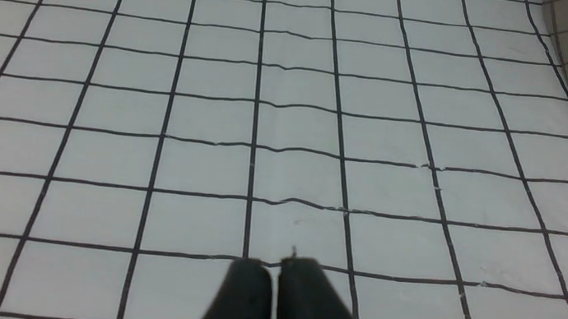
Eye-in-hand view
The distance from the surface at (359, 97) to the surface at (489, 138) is 7.3cm.
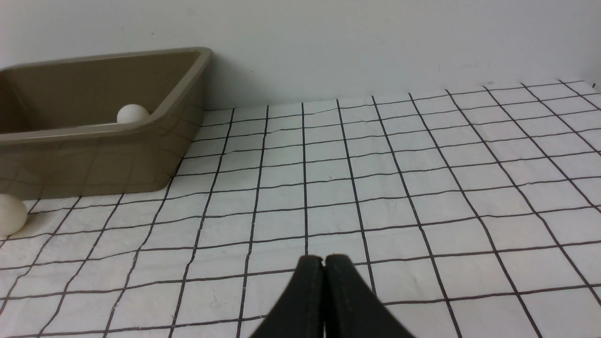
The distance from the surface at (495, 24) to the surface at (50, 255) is 55.3cm.
